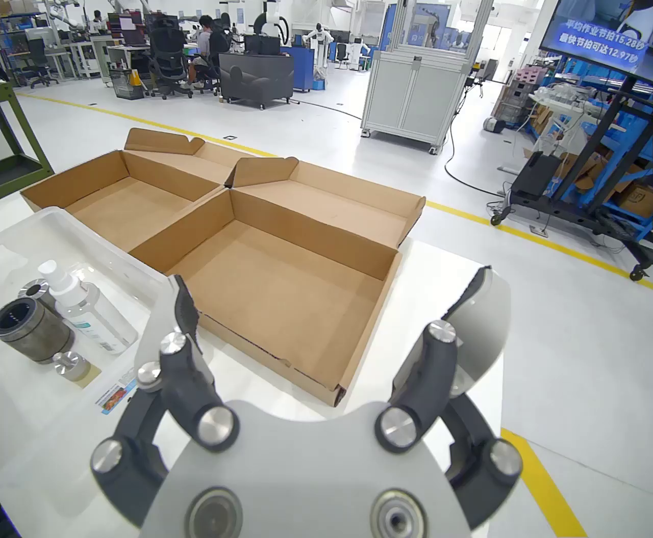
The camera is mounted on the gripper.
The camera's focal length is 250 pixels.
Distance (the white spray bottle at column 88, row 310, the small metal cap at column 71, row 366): 7 centimetres
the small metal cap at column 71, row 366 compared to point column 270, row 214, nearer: the small metal cap at column 71, row 366
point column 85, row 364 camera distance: 25 centimetres
